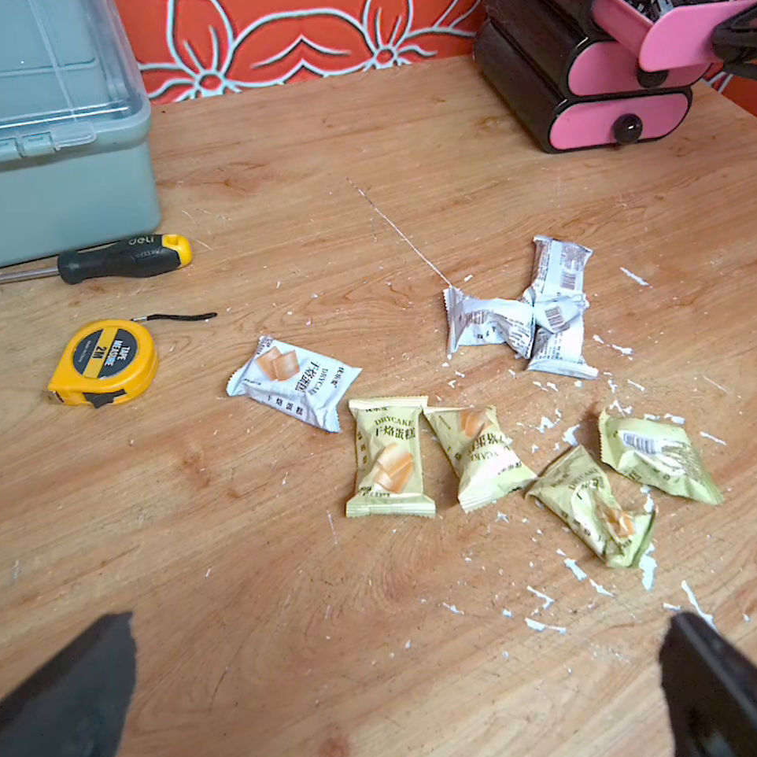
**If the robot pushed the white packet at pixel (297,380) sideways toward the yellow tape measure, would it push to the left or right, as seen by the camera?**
Left.

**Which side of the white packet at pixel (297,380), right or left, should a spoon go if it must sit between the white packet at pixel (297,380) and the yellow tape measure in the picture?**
Left.

